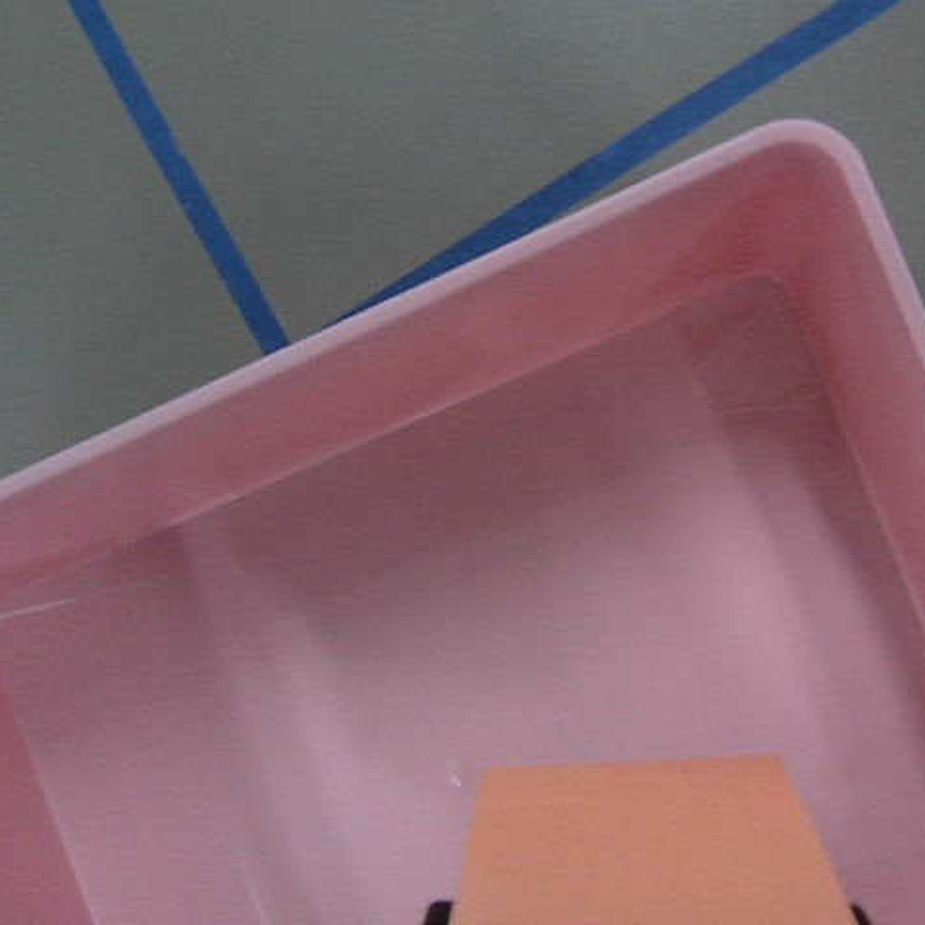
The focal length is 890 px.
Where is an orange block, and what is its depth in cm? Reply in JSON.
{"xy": [660, 843], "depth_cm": 14.5}
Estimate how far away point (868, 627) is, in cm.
26.4
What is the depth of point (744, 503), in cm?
26.7
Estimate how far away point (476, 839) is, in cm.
14.9
